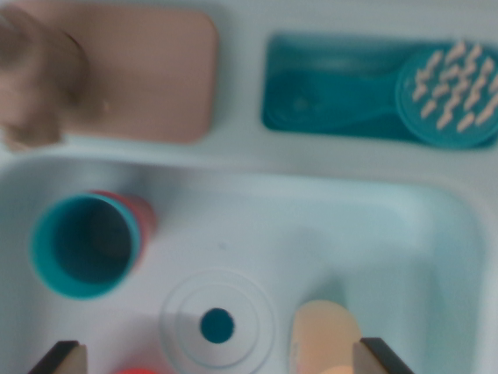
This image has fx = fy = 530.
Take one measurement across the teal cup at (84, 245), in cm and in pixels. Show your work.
Physical span ≈ 4.2 cm
Edges: (35, 270), (137, 219)
Span in the image = √((137 - 35)² + (270 - 219)²) = 114 px
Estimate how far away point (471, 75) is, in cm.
19.6
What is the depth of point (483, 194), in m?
0.21
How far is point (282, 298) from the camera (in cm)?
27.4
